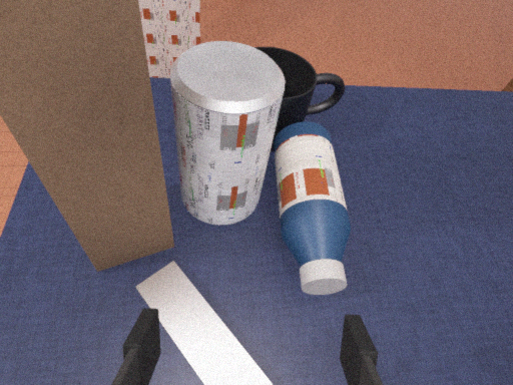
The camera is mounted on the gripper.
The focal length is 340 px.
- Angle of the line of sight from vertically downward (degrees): 37
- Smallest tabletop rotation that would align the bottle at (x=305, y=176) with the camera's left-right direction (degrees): 88
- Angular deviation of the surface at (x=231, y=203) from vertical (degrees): 0
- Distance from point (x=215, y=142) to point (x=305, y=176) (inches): 3.2
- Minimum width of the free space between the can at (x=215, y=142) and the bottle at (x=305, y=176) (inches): 0.5
